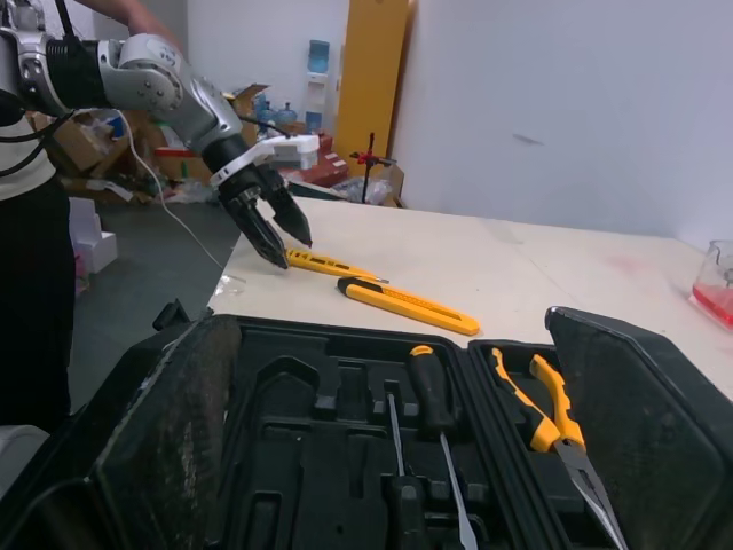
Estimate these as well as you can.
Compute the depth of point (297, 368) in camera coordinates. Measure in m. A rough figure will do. 0.30
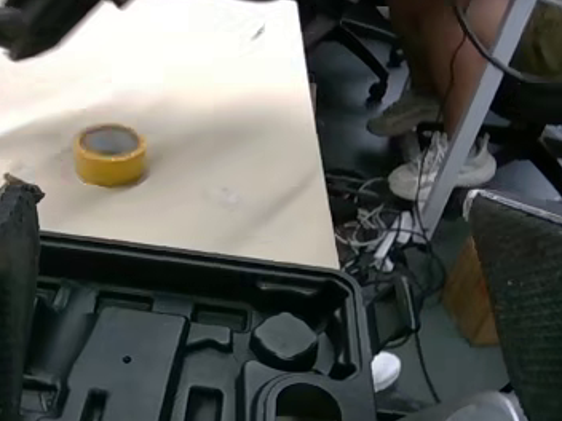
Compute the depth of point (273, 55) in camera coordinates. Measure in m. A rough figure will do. 0.61
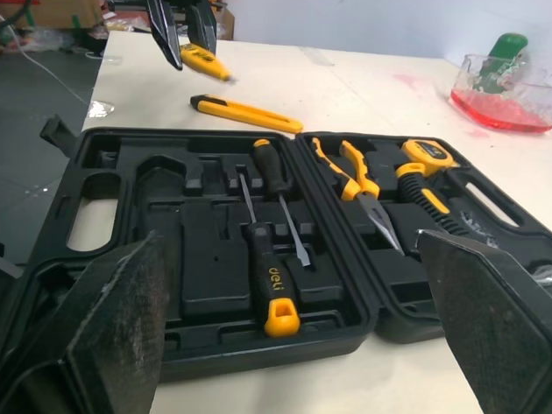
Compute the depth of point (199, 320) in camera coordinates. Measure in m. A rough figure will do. 0.19
